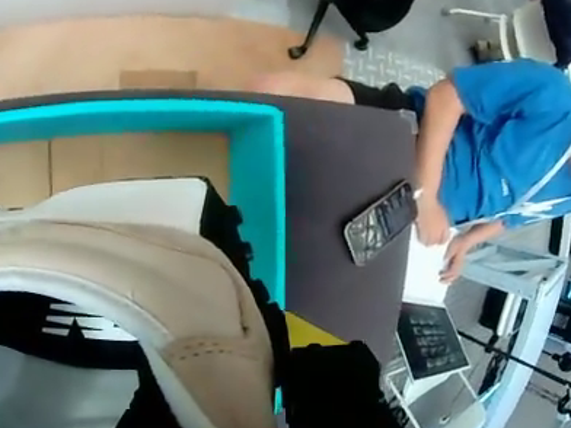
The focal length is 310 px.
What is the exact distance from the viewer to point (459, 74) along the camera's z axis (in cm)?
57.3

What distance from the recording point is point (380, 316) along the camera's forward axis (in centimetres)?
51.1

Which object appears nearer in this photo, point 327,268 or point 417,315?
point 327,268

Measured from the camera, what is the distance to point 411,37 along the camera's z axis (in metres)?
1.461

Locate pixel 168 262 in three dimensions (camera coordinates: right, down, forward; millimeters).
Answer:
(-32, 14, 79)

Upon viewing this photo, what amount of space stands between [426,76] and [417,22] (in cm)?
35.6

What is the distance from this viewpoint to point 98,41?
2.664ft

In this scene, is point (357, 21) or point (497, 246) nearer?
point (357, 21)

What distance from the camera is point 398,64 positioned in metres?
1.436

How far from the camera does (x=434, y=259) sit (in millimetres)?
822

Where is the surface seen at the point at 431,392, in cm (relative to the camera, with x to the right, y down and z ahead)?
(128.9, 153.6, 210.1)

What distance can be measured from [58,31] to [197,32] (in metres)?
0.541

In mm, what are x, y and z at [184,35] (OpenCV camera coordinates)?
(-366, -664, 955)

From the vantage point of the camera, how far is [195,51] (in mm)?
987

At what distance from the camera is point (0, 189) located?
9.20 inches

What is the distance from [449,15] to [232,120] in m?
2.244

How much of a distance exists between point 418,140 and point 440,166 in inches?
3.29

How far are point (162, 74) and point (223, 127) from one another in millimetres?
843

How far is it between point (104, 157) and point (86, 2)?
851mm

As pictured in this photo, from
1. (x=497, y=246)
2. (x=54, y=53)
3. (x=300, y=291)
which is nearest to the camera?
(x=300, y=291)

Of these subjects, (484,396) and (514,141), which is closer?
(514,141)

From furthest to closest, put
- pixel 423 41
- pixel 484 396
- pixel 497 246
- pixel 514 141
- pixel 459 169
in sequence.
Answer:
pixel 484 396, pixel 497 246, pixel 423 41, pixel 459 169, pixel 514 141

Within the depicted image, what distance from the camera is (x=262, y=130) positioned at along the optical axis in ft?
0.815
